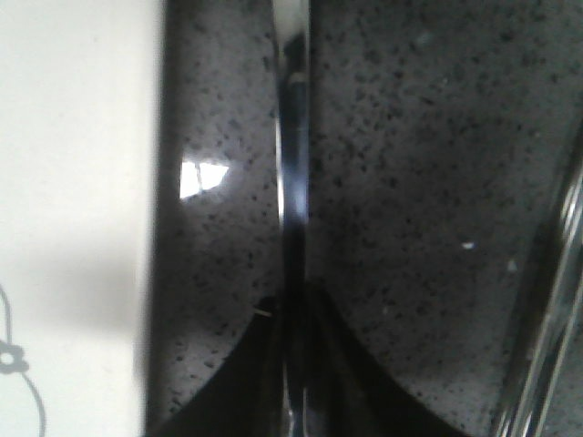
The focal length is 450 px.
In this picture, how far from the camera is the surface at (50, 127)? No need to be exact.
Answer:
11 cm
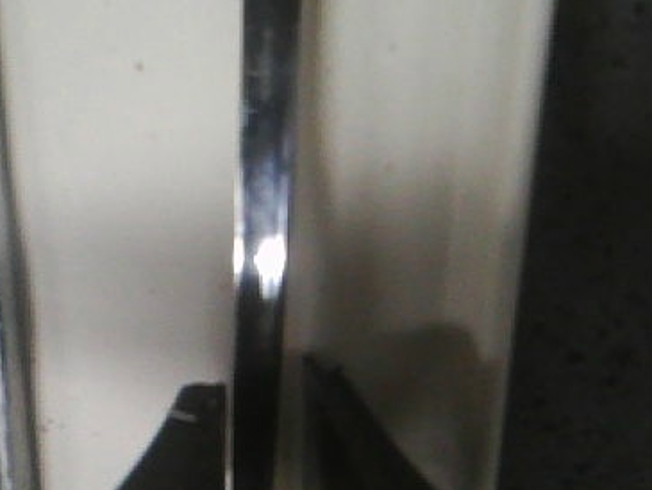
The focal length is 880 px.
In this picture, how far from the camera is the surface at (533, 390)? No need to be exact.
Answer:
12 cm
